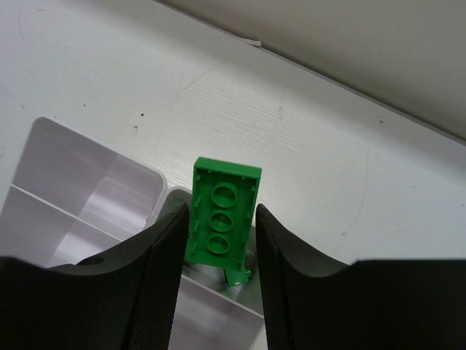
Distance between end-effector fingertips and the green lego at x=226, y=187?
0.7 in
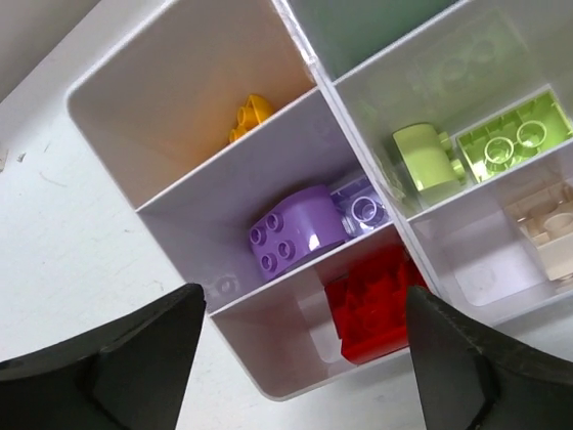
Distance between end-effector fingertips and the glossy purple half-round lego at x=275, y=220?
2.7 in
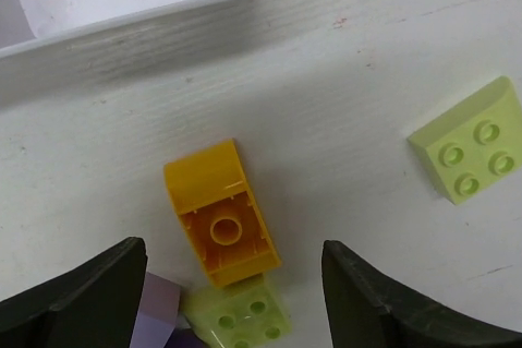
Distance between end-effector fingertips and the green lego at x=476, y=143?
4.3 in
